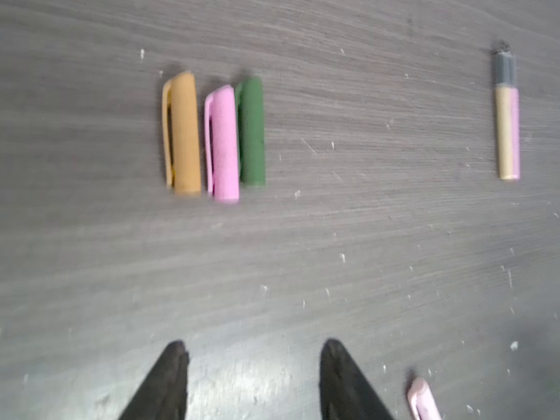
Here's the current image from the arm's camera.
Follow the gripper's pointing line: does it get within 1 inch of the pink pen cap @ x=220, y=103?
(A) Yes
(B) No

B

how far ahead along the gripper direction is the pink pen cap @ x=220, y=103
(A) 8 inches
(B) 5 inches

B

